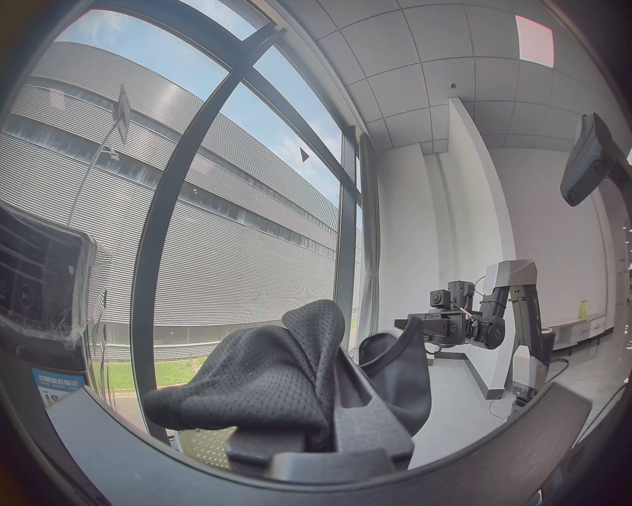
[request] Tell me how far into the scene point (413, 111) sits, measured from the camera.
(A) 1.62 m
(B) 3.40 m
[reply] A
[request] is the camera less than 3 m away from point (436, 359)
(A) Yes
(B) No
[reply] A
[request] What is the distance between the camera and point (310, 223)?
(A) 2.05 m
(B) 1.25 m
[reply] B
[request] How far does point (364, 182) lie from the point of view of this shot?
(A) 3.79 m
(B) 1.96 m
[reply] B
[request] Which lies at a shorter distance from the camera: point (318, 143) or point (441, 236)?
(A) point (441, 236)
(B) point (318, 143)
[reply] B
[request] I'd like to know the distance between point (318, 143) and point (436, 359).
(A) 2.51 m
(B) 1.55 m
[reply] A
